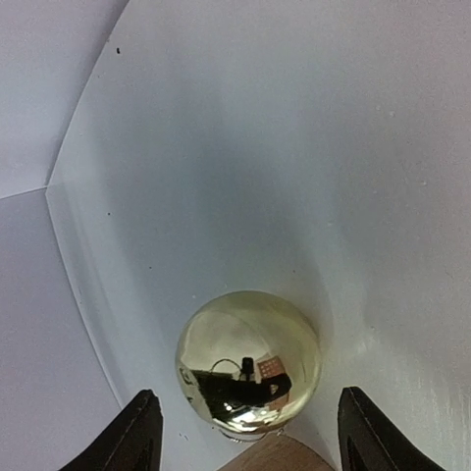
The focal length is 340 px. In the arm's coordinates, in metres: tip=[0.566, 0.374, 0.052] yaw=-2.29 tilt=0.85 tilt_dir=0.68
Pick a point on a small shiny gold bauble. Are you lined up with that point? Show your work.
Small shiny gold bauble: at (249, 352)
Going straight down, the gripper lands at: (291, 379)
Error right in the picture ≈ -0.013 m
Error up in the picture ≈ 0.009 m
Picture right, in the arm's axes = (cos(yaw), sin(yaw)) = (cos(-2.29), sin(-2.29)) = (-0.659, -0.752)
Picture up, in the arm's axes = (-sin(yaw), cos(yaw)) = (0.752, -0.659)
Move = error right × picture right + error up × picture up = -0.013 × (-0.659, -0.752) + 0.009 × (0.752, -0.659) = (0.015, 0.004) m
New position = tip + move = (0.566, 0.374) + (0.015, 0.004) = (0.581, 0.378) m
Distance to move = √(0.015² + 0.004²) = 0.016 m
Lined up (within 0.02 m)? 0.016 < 0.02, so yes
